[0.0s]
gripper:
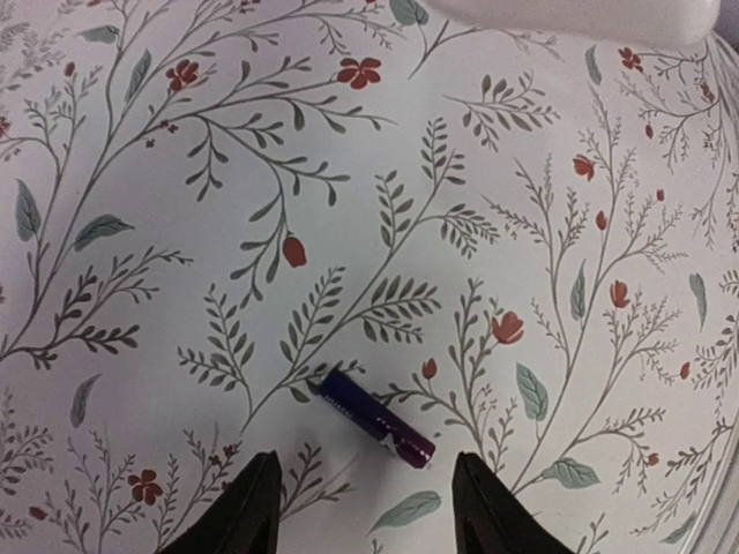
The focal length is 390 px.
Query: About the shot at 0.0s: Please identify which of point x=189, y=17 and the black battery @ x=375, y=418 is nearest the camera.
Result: The black battery @ x=375, y=418
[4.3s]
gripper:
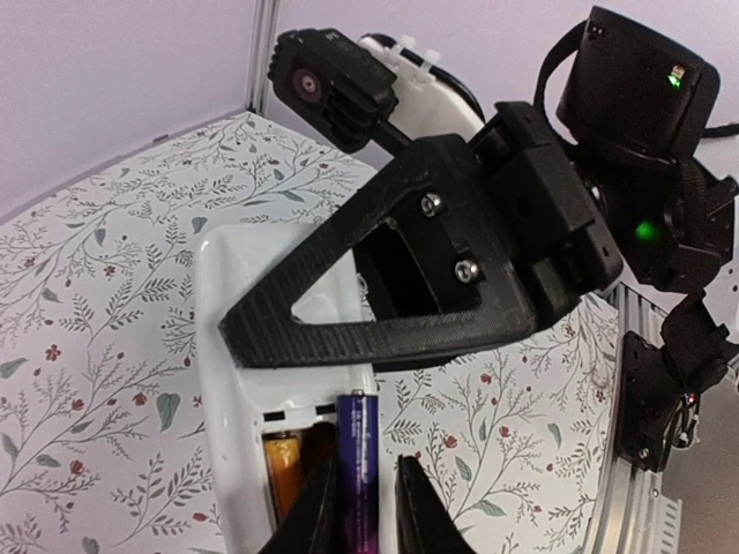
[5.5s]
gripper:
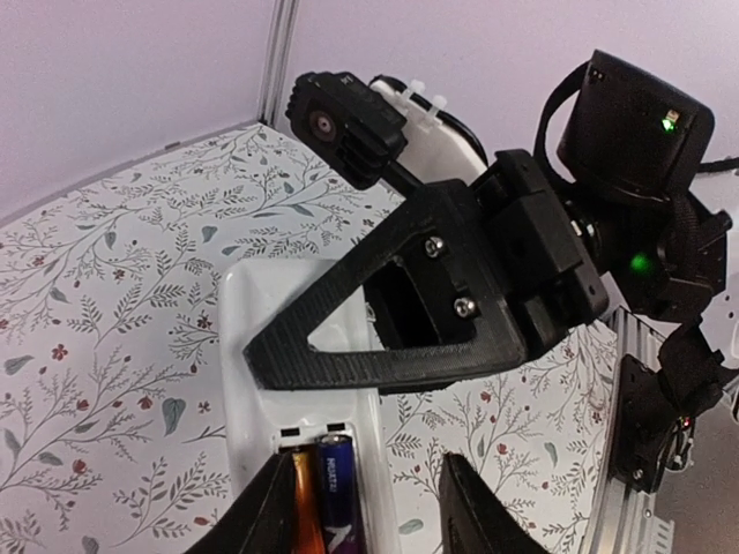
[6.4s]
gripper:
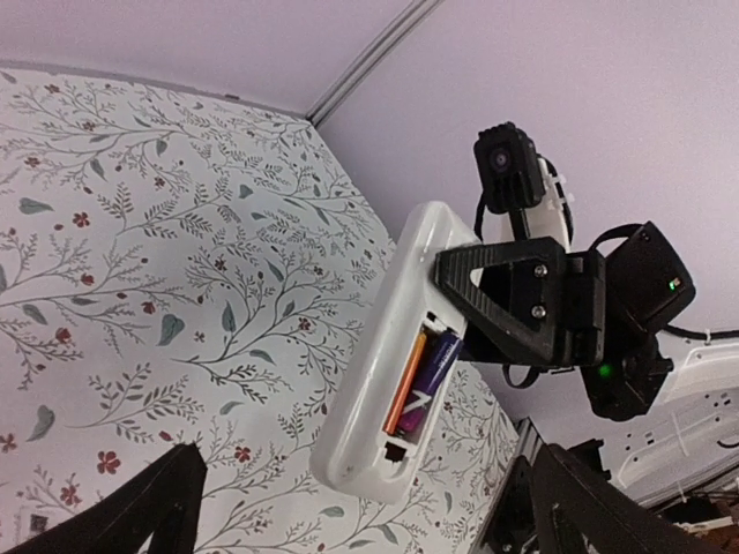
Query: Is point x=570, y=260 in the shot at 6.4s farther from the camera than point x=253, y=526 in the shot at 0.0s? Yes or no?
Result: Yes
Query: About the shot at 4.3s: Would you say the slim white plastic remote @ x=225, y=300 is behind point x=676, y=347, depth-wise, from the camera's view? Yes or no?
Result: No
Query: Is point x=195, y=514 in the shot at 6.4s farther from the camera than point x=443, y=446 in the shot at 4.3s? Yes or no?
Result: No
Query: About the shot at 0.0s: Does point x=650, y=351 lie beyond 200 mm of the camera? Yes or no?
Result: No
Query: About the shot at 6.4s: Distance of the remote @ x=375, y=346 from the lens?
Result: ~145 mm
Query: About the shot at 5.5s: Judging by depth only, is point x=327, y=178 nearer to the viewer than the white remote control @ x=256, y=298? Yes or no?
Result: No
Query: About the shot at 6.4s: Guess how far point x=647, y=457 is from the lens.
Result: ~338 mm
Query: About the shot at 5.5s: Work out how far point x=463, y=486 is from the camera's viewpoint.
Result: ~75 mm
